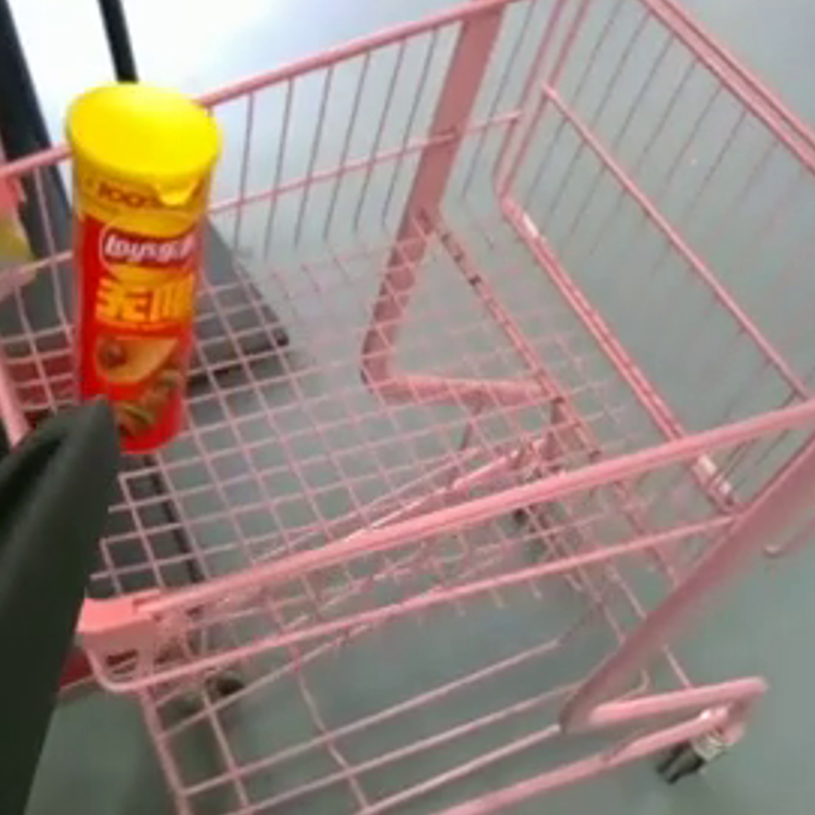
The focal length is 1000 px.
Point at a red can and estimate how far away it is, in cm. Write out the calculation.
Pixel: (136, 266)
Edges: (76, 269), (199, 269)
Size in the image = 199 − 76 = 123 px
Actual size ≈ 6.0 cm
Distance from the camera = focal length × actual size ÷ size in the image = 1000 × 6.0 ÷ 123 = 48.8 cm
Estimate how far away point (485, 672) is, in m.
1.139
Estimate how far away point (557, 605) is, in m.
1.212
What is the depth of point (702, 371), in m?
1.499
